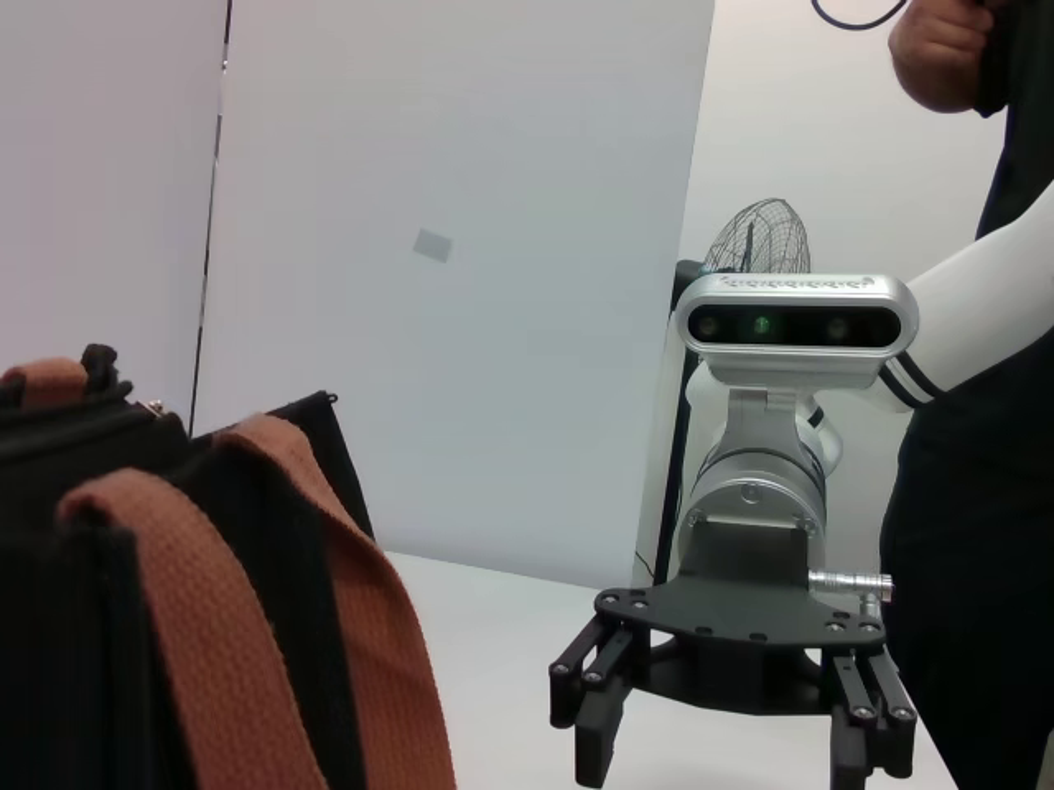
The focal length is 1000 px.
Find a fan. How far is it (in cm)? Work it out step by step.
Location: (763, 239)
Opposite edges: (718, 236), (806, 236)
Size in the image = 806 - 718 = 88 px
Actual size ≈ 18.4 cm
Distance from the camera = focal length * actual size / size in the image = 1000 * 18.4 / 88 = 209.1 cm
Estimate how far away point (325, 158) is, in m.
0.829
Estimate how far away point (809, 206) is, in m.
2.160
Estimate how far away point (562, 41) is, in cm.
77.8
